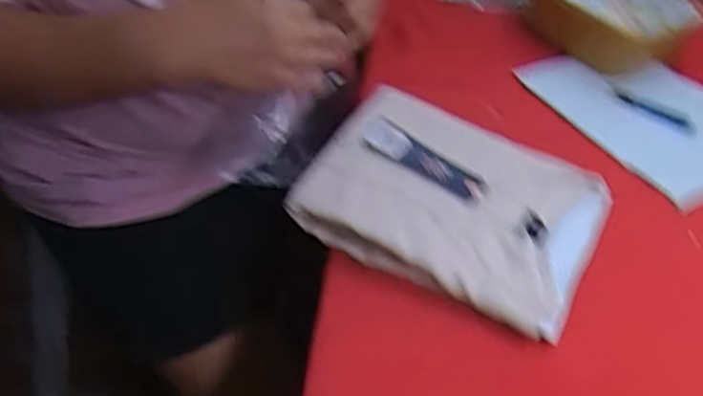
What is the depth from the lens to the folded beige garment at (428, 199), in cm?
67.3
